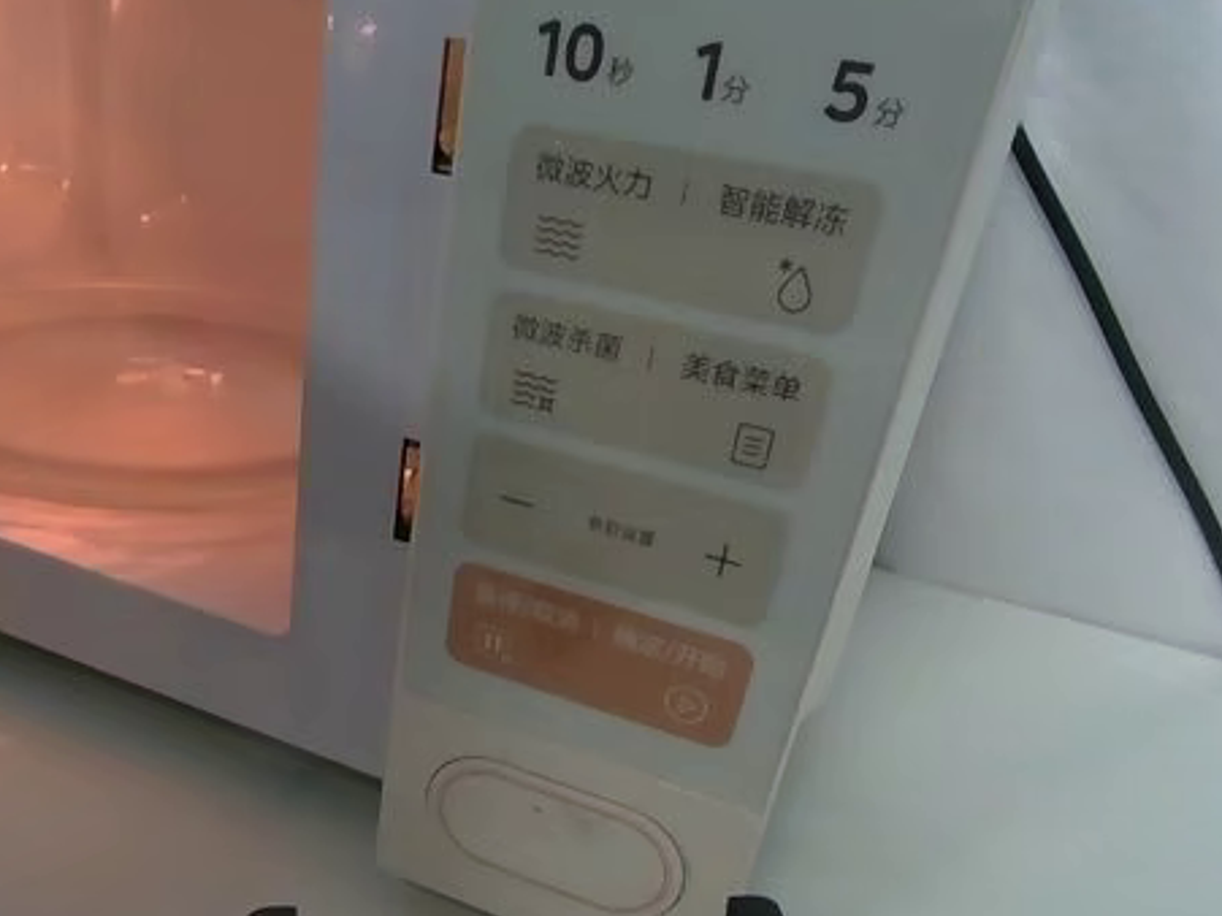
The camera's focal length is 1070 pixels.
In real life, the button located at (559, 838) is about 5.6 centimetres long.
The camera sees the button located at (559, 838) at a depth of 22.7 centimetres.
